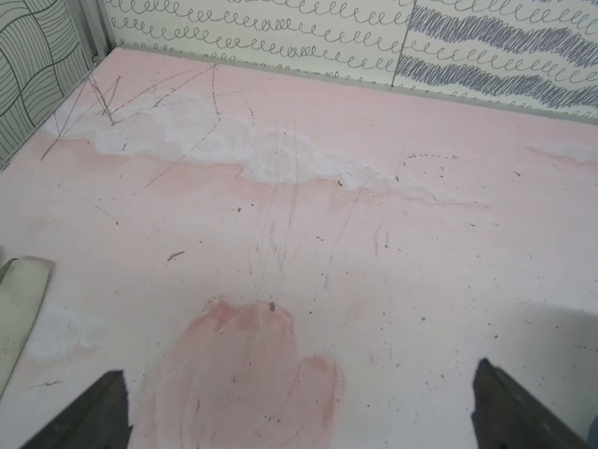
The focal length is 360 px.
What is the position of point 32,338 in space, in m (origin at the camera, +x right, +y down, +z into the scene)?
(-0.169, 0.066, 0.237)

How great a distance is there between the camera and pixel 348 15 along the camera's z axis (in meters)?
0.40

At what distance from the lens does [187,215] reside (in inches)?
11.78

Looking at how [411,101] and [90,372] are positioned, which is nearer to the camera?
[90,372]

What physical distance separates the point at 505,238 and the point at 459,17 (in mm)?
239

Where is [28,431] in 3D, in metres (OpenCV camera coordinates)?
(-0.148, 0.105, 0.210)

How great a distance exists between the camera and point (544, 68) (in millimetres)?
409

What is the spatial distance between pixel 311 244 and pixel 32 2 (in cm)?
39.2

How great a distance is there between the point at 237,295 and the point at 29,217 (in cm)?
17.8

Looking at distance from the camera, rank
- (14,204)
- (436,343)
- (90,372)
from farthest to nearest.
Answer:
(14,204)
(436,343)
(90,372)

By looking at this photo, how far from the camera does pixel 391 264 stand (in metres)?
0.29

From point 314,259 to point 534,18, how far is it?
34.9 centimetres

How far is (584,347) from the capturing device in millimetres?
259

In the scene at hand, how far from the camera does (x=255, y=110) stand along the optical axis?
38.4cm

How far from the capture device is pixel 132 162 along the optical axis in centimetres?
32.9

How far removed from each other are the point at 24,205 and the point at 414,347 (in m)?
0.32

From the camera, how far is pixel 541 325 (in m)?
0.27

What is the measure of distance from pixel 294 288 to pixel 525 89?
1.262 ft

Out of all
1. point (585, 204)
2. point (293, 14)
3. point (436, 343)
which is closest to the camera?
point (436, 343)

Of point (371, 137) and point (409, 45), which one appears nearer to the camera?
point (371, 137)

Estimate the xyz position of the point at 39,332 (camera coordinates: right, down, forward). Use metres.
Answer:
(-0.167, 0.063, 0.240)

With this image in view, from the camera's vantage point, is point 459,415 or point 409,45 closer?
point 459,415

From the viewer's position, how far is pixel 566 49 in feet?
1.27
